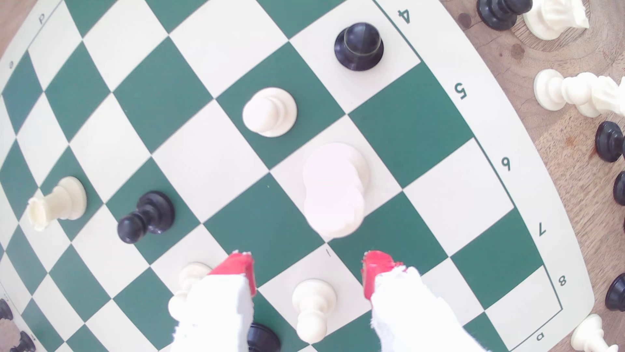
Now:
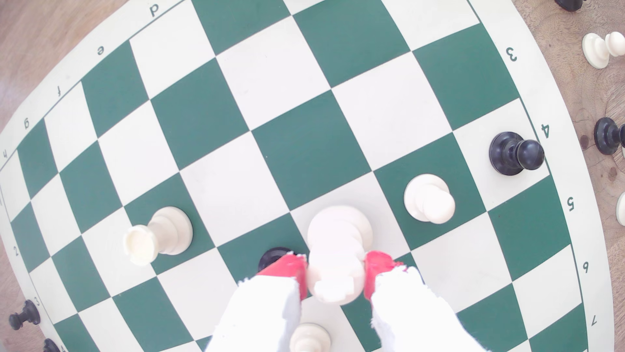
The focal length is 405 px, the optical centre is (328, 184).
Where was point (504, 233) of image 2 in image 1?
[375, 135]
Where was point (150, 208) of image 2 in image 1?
[56, 184]
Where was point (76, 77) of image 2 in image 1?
out of view
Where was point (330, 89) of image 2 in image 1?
[168, 35]
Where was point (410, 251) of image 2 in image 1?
[269, 171]
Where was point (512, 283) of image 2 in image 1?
[402, 191]
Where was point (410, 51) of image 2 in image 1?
out of view
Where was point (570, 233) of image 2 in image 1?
[469, 125]
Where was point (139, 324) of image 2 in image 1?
[72, 295]
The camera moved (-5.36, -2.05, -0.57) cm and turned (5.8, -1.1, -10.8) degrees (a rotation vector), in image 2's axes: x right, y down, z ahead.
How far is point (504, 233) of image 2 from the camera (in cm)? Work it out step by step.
Same point in image 1: (375, 135)
Lens distortion: too large to triangulate
Depth by eye ≈ 15.9 cm
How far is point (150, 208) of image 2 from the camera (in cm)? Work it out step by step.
Same point in image 1: (56, 184)
Lens distortion: too large to triangulate
Depth by eye ≈ 16.8 cm
